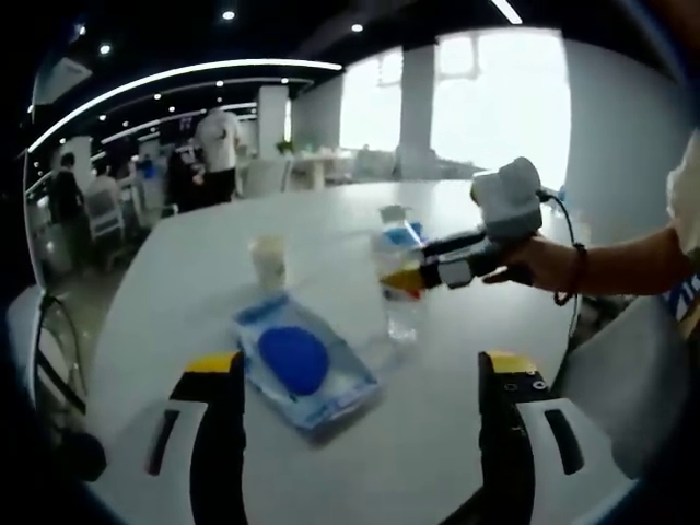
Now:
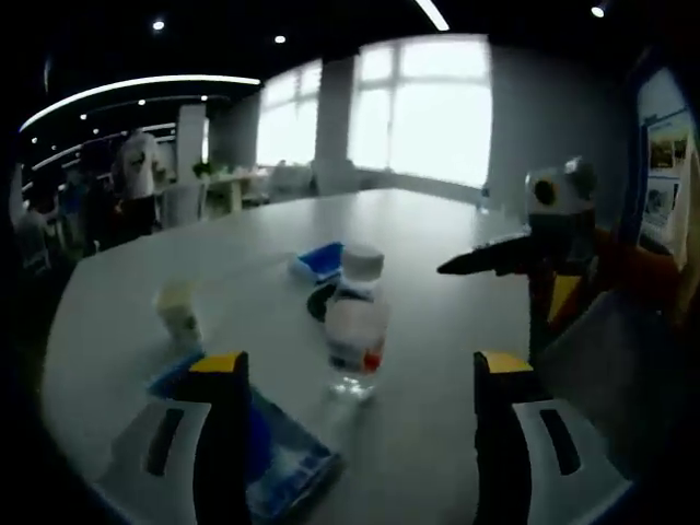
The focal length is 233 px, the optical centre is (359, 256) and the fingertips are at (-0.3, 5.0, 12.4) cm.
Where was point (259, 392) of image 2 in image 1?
[331, 328]
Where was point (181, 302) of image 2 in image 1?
[275, 249]
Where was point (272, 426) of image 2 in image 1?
[334, 355]
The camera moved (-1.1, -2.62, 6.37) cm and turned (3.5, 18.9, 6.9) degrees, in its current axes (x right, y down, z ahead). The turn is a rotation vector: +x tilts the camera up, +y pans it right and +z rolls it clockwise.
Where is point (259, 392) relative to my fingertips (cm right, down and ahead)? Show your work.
Match in image 1: (331, 328)
Lens distortion: too large to triangulate
Depth by eye ≈ 20.0 cm
Right of the camera ≈ -10.6 cm
Down from the camera ≈ 14.4 cm
Offset = (right, down, depth) - fingertips = (-10.6, 14.4, 20.0) - (-0.3, 5.0, 12.4) = (-10.3, 9.4, 7.6) cm
If I closed now, would that point be between the fingertips? no
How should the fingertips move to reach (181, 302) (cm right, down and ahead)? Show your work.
Match in image 1: (275, 249)
Lens distortion: too large to triangulate
Depth by eye ≈ 22.8 cm
Right of the camera ≈ -22.7 cm
Down from the camera ≈ 5.8 cm
Offset = (right, down, depth) - fingertips = (-22.7, 5.8, 22.8) - (-0.3, 5.0, 12.4) = (-22.4, 0.8, 10.4) cm
If I closed now, would that point be between the fingertips? no
